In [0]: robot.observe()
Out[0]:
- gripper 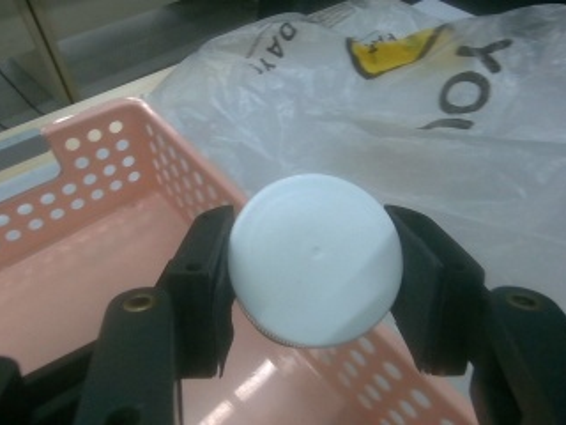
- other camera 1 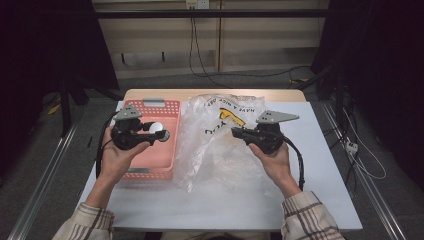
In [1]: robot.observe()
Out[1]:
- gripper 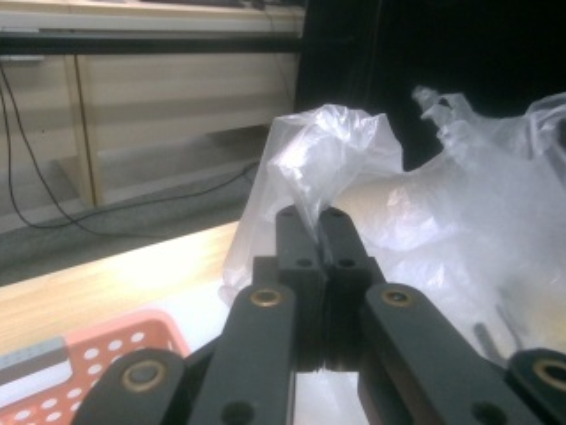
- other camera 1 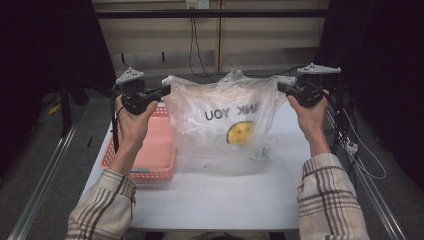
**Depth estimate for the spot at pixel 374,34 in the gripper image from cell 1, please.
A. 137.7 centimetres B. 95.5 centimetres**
A

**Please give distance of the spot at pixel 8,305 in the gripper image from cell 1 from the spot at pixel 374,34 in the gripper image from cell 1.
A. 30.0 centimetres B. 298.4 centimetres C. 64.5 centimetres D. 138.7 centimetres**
D

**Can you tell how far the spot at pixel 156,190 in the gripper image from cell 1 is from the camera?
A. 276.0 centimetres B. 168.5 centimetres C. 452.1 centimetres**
B

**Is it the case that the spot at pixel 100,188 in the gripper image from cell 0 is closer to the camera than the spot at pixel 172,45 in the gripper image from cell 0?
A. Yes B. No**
A

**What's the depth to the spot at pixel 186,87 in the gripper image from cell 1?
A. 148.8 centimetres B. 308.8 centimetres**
A

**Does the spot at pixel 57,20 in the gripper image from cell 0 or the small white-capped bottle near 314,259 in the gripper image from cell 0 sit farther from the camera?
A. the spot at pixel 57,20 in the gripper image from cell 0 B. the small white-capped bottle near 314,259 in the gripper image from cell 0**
A

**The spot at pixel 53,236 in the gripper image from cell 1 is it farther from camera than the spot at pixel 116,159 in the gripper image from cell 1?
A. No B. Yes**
A

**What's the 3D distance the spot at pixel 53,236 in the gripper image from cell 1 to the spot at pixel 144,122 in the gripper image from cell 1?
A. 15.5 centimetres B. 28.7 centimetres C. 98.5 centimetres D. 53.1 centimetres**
D

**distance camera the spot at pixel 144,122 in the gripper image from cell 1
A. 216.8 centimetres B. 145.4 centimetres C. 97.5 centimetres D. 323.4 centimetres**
B

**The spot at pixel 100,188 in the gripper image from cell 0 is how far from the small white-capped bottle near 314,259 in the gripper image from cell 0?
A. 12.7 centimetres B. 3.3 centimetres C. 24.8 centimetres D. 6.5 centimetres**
C

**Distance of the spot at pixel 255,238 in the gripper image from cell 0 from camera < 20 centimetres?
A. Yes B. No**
A

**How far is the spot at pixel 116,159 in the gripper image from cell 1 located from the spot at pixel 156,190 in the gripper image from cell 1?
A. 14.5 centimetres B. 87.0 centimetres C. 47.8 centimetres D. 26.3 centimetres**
D

